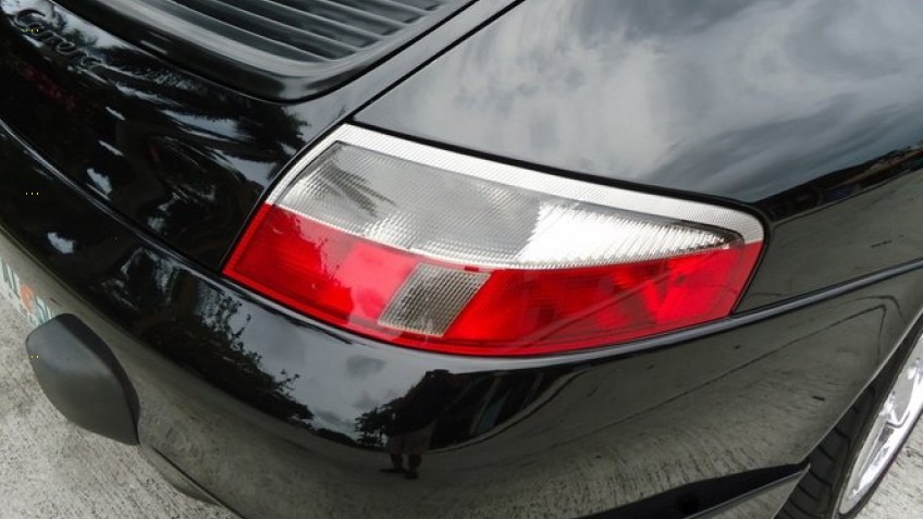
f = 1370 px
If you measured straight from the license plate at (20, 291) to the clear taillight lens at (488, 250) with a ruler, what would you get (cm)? ~74.7 cm
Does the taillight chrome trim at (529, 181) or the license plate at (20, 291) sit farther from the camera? the license plate
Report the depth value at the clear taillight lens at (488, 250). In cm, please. ~139.1 cm
